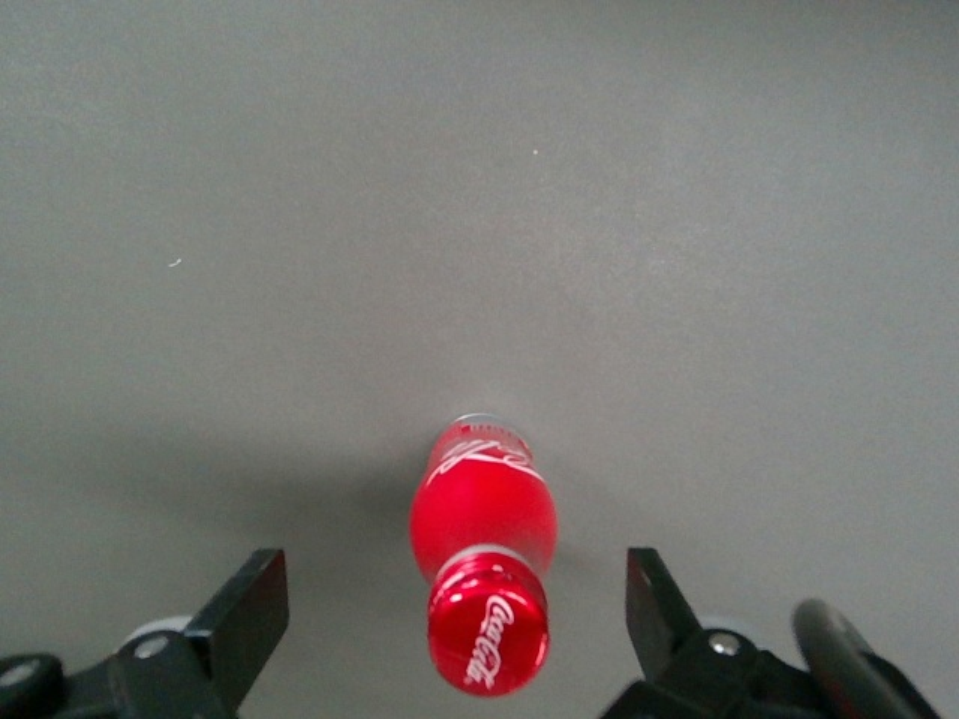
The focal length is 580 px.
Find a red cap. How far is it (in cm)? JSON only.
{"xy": [487, 598], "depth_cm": 10.8}
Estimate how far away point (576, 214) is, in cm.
29.9
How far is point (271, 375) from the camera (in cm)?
29.5
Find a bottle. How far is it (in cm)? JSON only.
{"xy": [484, 513], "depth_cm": 14.8}
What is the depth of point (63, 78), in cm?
28.4
